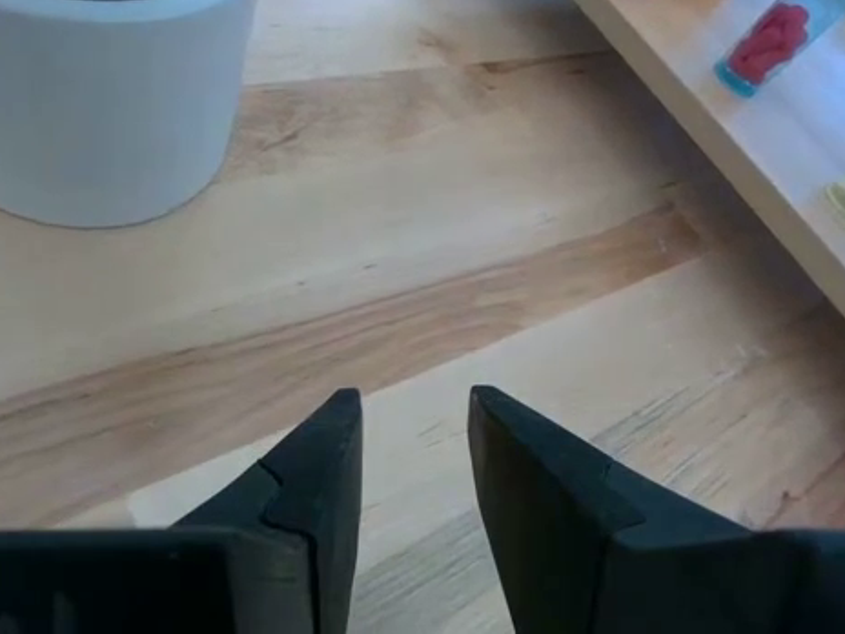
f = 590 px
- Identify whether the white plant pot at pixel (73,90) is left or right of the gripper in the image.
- Pretty sure it's left.
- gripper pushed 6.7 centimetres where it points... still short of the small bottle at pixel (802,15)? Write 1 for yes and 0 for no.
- 1
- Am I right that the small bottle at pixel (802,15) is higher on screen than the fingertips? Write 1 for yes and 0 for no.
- 1.
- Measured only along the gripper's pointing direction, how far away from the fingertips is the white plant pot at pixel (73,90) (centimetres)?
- The white plant pot at pixel (73,90) is 4 centimetres ahead.
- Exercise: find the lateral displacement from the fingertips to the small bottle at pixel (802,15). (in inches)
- Estimate: 7 inches right.
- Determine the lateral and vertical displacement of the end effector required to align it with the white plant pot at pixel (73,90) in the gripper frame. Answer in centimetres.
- Aligning the claw with the white plant pot at pixel (73,90) in the gripper's own frame takes 7 centimetres left and 6 centimetres up.
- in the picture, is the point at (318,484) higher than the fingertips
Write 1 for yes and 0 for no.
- 0.
